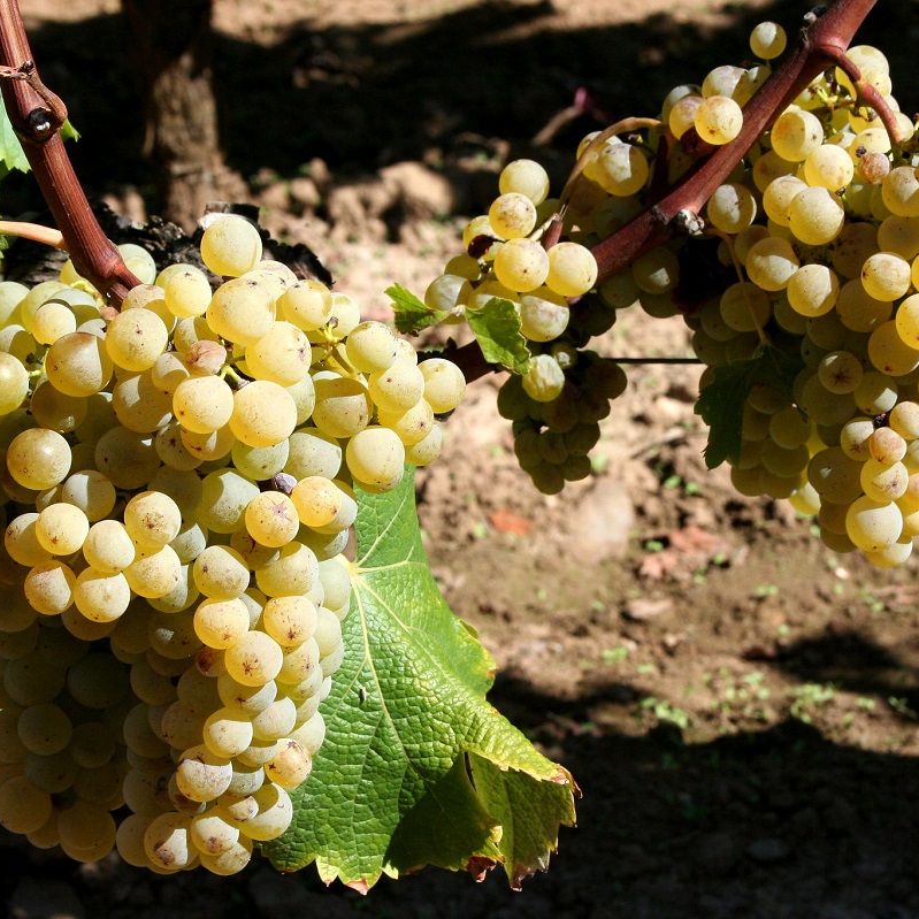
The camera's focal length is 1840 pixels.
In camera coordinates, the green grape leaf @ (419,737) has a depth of 19.5 in.
